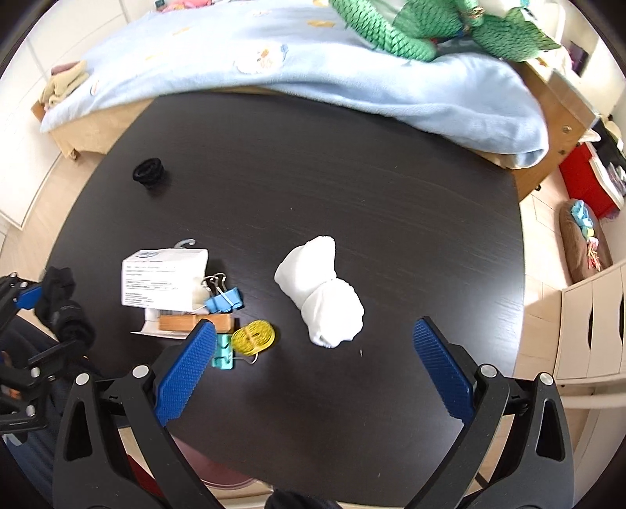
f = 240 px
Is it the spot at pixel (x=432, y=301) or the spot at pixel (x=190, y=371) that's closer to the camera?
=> spot at pixel (x=190, y=371)
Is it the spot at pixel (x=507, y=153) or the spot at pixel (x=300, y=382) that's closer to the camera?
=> spot at pixel (x=300, y=382)
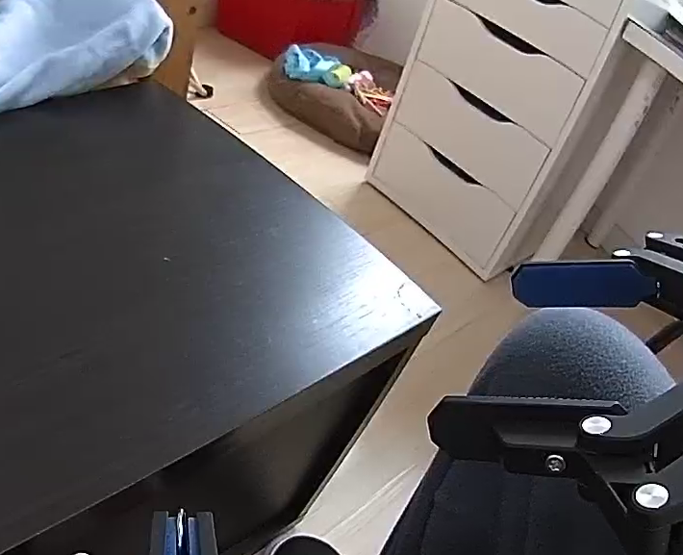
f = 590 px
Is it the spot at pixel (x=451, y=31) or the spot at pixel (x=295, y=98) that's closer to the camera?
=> spot at pixel (x=451, y=31)
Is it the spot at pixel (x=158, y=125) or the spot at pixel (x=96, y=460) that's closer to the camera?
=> spot at pixel (x=96, y=460)
